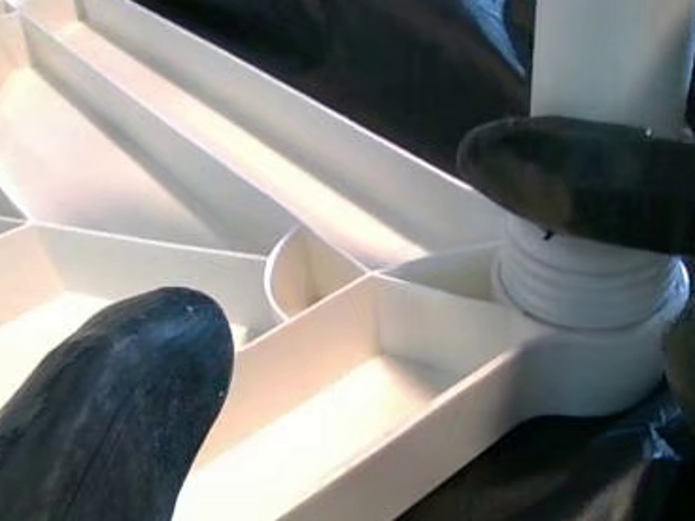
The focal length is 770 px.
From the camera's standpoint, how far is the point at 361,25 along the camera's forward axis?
39.2cm

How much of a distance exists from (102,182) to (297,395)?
16.3cm

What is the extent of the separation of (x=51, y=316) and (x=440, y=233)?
136mm

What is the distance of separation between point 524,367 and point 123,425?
14.6cm

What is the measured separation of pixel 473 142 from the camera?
0.623 ft

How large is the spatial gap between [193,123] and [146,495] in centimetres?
30.5

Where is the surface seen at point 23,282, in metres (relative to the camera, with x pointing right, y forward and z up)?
(-0.109, 0.263, -0.008)

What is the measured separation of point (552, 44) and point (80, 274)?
178mm

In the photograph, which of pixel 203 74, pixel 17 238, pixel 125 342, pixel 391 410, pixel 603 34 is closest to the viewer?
pixel 125 342

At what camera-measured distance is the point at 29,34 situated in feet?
1.414

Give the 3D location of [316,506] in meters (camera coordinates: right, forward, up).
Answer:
(-0.006, 0.171, -0.056)

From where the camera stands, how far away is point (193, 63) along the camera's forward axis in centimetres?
37.7

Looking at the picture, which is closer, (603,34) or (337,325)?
(603,34)

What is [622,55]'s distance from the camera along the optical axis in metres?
0.167

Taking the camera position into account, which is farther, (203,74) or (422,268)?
(203,74)

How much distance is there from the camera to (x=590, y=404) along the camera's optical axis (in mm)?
208

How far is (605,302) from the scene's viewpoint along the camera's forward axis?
196 mm

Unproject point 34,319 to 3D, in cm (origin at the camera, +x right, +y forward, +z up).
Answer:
(-10.4, 26.0, -2.0)

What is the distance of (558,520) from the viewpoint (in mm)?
185

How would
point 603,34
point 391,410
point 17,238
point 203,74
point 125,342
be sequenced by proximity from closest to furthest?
point 125,342
point 603,34
point 391,410
point 17,238
point 203,74

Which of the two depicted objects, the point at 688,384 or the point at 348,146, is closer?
the point at 688,384

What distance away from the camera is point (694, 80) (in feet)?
0.591

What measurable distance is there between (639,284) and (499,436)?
5.7 cm
